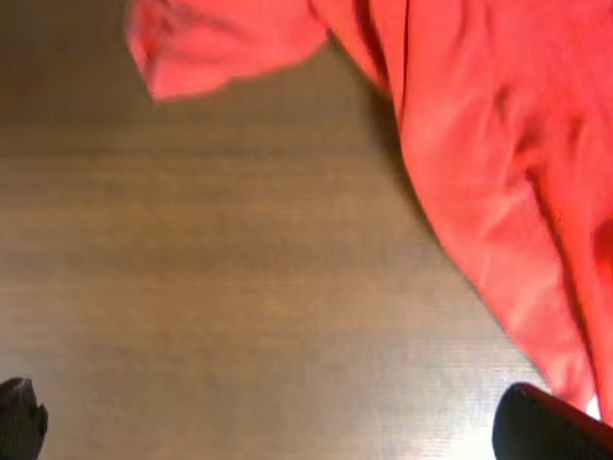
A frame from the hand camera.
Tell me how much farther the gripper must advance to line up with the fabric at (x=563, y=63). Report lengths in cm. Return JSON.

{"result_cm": 22.8}

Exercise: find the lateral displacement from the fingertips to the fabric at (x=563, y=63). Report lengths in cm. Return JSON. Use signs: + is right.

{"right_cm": 17.1}

